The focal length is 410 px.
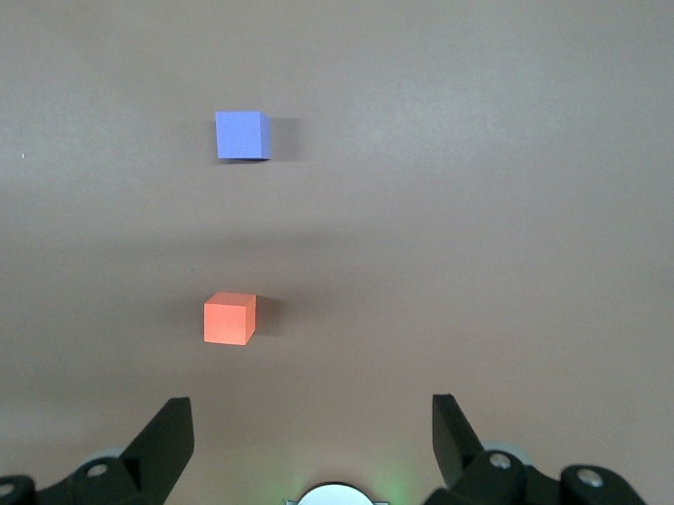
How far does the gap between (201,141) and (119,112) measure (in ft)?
0.426

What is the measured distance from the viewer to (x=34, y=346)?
0.689 m

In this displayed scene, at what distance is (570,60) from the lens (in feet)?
1.823

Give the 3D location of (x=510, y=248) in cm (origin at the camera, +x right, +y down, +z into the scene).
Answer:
(25.8, -0.8, 61.4)

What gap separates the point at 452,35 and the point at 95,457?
0.912 meters

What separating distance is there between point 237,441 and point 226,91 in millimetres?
576

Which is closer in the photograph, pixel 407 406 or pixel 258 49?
pixel 258 49

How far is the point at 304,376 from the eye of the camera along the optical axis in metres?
0.674

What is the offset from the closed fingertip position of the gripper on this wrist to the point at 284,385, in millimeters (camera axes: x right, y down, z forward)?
(-81, 160, 516)

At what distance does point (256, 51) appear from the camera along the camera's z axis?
22.60 inches

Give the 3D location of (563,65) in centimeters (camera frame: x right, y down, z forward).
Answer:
(31.0, -26.1, 55.7)

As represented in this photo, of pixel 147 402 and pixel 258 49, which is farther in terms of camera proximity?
pixel 147 402

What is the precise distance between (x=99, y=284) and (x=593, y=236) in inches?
30.56

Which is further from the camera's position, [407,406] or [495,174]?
[407,406]

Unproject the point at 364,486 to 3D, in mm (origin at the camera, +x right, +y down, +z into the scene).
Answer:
(44, 409, 712)

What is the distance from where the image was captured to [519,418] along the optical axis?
670 mm

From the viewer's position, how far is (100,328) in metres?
0.676

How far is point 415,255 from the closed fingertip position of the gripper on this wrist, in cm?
48.0

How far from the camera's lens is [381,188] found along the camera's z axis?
605 millimetres

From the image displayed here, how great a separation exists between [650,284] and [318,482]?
0.630 m

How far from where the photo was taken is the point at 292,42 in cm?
56.9

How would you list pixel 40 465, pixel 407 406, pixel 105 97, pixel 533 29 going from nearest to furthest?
pixel 533 29 < pixel 105 97 < pixel 407 406 < pixel 40 465

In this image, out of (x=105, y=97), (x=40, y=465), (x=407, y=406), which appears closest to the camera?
(x=105, y=97)

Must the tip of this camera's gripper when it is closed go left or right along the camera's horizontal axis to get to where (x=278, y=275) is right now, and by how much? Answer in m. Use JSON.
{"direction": "left", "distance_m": 0.085}

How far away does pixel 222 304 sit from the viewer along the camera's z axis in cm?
59.8

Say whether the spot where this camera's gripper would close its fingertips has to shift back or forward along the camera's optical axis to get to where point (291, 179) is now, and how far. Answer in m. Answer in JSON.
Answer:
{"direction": "forward", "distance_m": 0.445}

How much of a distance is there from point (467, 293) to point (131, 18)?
0.636 meters
